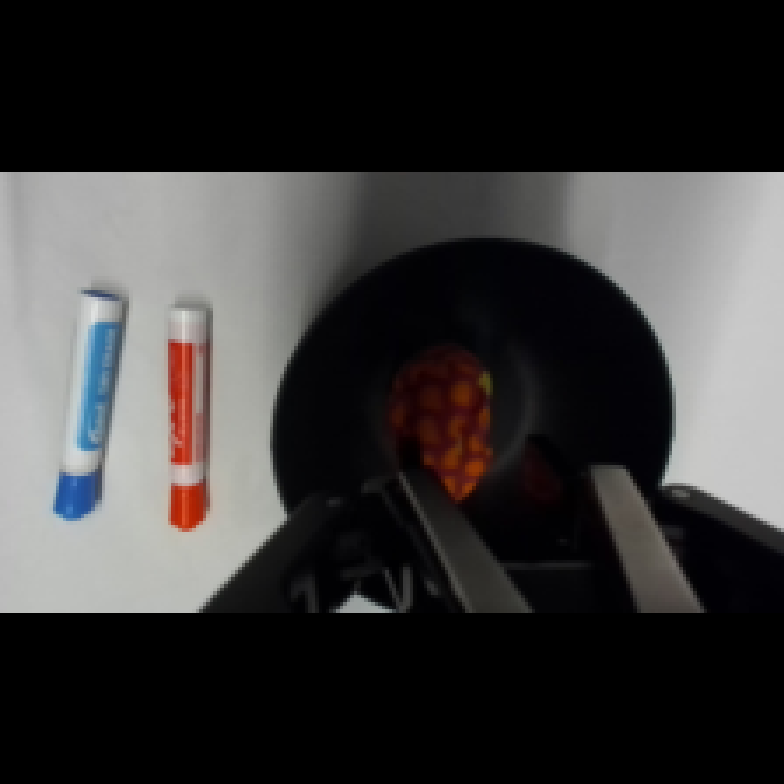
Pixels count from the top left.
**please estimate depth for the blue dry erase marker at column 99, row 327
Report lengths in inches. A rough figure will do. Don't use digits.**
eight inches

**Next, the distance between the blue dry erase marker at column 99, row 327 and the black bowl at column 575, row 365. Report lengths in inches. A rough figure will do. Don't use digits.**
nine inches

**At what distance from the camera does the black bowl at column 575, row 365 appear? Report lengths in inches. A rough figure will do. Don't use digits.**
eight inches

